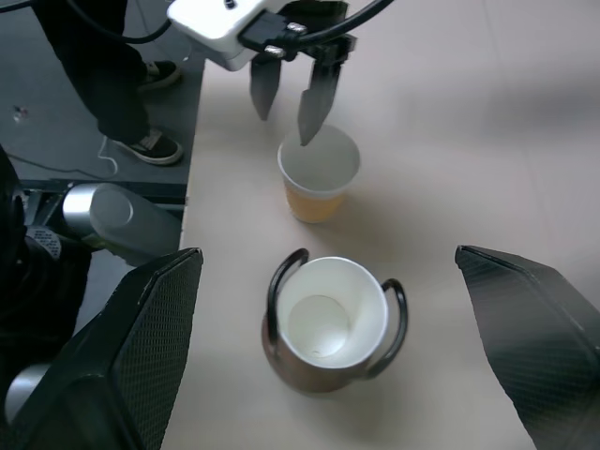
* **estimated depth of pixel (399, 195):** 15.9 inches.
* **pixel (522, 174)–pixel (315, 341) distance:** 12.2 inches.
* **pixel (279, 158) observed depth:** 12.2 inches.
